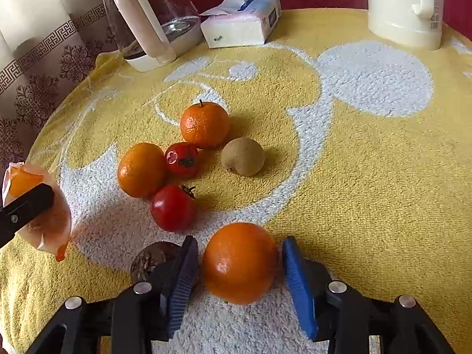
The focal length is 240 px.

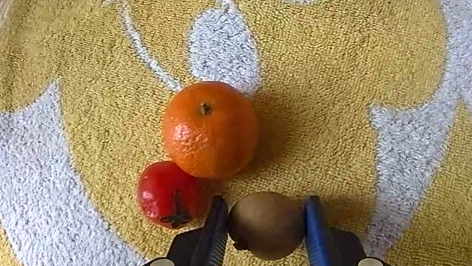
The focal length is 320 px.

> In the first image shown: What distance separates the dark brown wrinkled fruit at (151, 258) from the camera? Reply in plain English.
Maybe 124mm.
